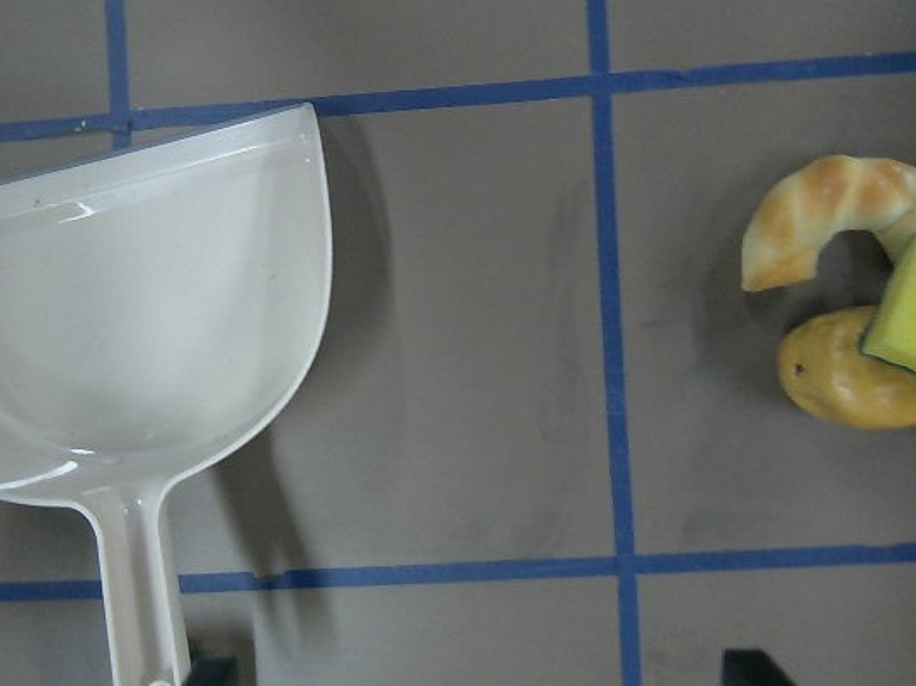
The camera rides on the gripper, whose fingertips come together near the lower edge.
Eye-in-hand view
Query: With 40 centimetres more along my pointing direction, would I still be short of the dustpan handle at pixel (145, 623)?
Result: no
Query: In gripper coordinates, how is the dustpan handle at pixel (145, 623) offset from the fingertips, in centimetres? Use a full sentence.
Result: Measured from the fingertips in the tool frame, the dustpan handle at pixel (145, 623) lies 12.9 centimetres left, 6.0 centimetres down and 16.7 centimetres forward.
